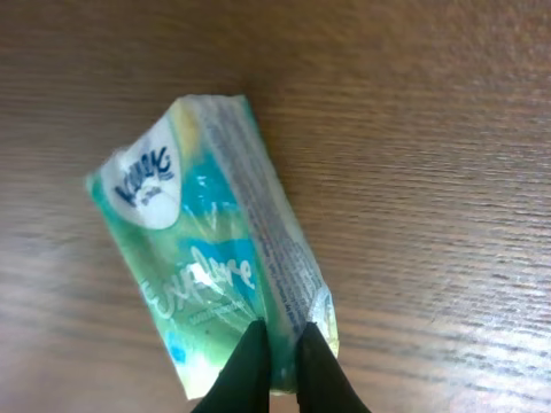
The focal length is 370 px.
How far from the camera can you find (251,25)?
0.109 meters

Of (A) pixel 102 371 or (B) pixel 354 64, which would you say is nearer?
(B) pixel 354 64

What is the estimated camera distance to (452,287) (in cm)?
12.5

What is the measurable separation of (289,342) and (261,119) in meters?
0.068

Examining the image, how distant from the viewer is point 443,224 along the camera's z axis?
0.389ft

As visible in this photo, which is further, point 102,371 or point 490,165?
point 102,371

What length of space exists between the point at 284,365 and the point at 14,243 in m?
0.134

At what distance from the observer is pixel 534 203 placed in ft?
0.365

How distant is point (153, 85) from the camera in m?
0.121

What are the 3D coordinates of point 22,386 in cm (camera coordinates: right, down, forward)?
(-12.6, 8.9, 18.6)

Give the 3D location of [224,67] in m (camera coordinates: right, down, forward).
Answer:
(-0.016, -0.043, 0.115)

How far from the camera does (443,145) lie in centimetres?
11.1

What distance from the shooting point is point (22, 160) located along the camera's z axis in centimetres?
14.0

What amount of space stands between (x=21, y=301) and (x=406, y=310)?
0.535 ft

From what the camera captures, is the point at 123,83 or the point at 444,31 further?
the point at 123,83

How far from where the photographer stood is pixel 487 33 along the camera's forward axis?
9.9cm

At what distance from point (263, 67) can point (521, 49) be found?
72mm
